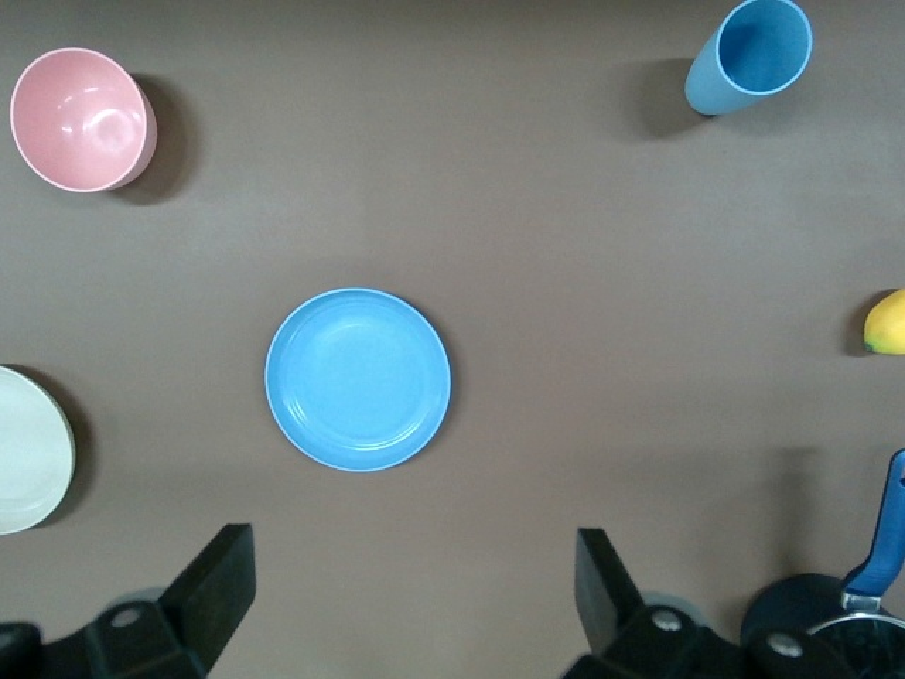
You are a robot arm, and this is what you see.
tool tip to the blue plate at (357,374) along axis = 17.2 inches.
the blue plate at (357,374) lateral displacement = Left by 3.7 inches.
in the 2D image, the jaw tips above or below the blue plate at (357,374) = Below.
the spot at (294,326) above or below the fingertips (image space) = Above.
